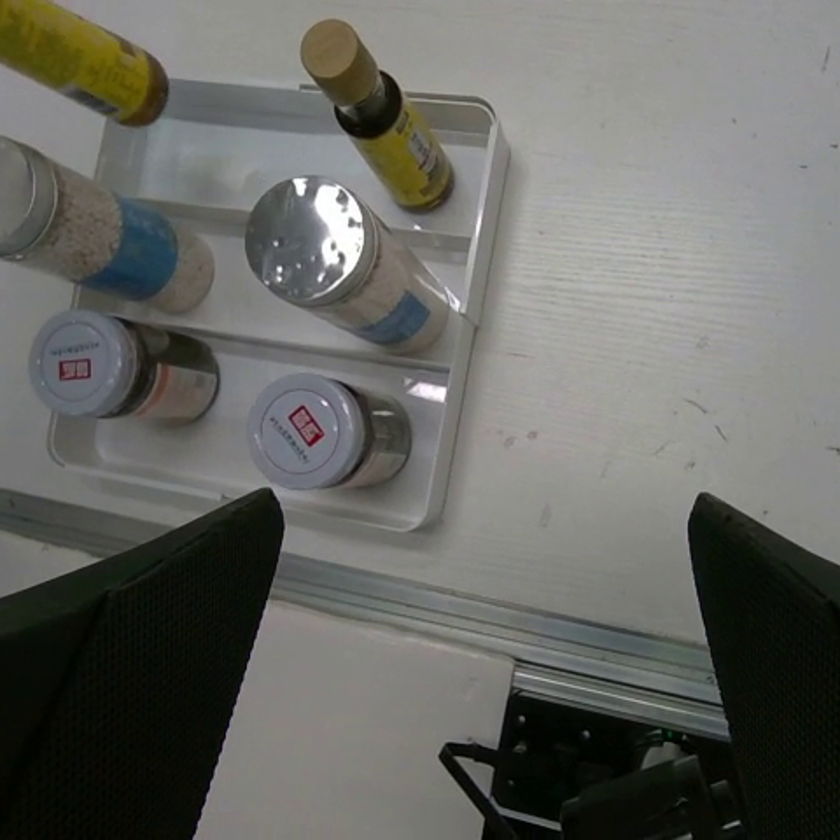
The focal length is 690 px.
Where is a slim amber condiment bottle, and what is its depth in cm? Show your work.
Location: (396, 140)
Endpoints: (350, 134), (402, 96)
Span in pixels = √((402 - 350)² + (134 - 96)²) = 64 px
True span ≈ 3.3 cm
Depth = focal length · true span / span in pixels = 690 · 3.3 / 64 = 35.6 cm
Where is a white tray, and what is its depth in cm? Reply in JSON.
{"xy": [224, 140], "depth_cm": 47.6}
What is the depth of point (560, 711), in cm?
41.8
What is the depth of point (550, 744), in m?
0.418
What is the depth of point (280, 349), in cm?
46.2
